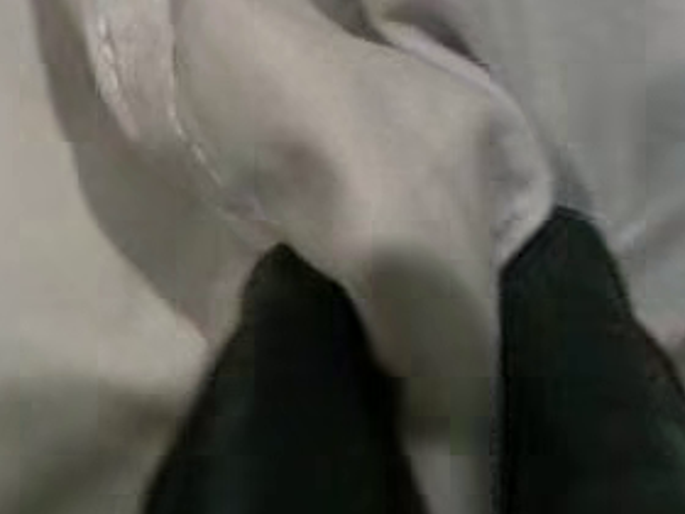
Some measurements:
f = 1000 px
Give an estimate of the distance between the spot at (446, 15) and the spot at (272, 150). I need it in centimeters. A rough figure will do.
2 centimeters
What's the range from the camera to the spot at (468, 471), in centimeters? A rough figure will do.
7 centimeters
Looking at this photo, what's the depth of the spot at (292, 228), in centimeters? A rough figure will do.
7 centimeters
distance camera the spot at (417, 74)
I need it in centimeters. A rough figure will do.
7 centimeters
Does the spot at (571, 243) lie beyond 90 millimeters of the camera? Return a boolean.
false
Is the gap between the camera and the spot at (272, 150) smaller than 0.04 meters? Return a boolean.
false
